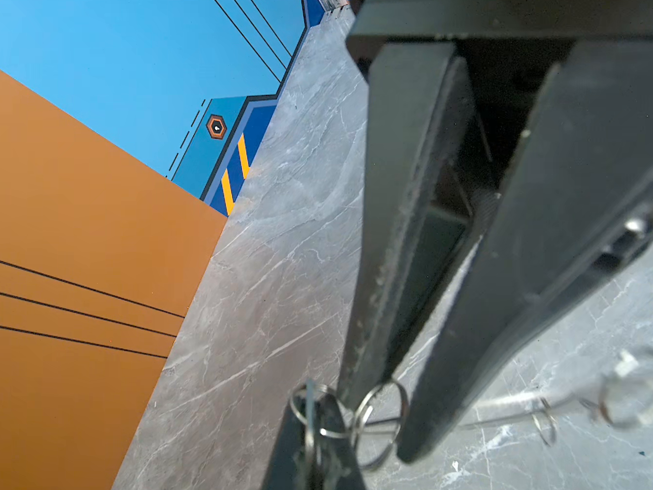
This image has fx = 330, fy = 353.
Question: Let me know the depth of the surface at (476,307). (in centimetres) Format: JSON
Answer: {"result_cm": 6.3}

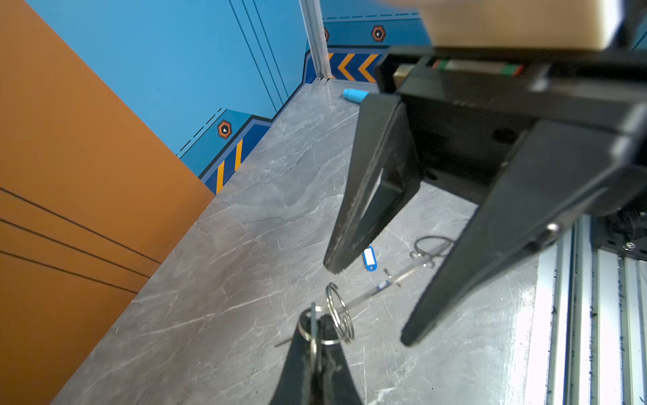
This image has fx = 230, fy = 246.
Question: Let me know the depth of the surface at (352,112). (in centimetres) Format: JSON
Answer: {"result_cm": 68.7}

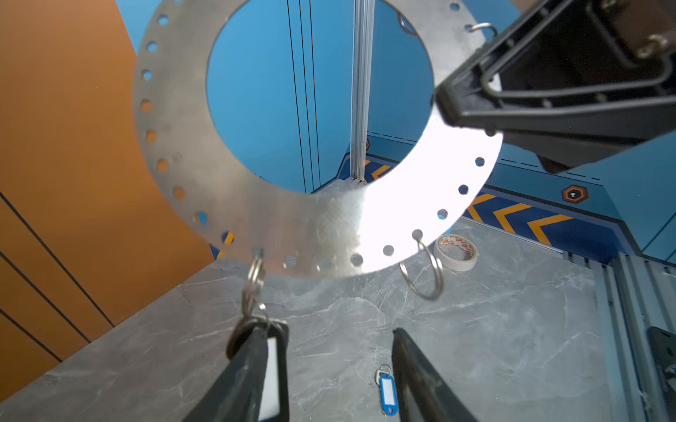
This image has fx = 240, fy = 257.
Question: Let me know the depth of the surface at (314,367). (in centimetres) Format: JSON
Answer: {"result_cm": 38.1}

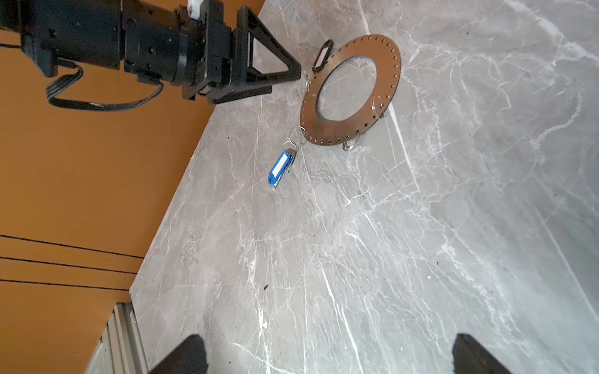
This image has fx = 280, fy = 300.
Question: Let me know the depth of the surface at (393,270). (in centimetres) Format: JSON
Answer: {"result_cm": 21.5}

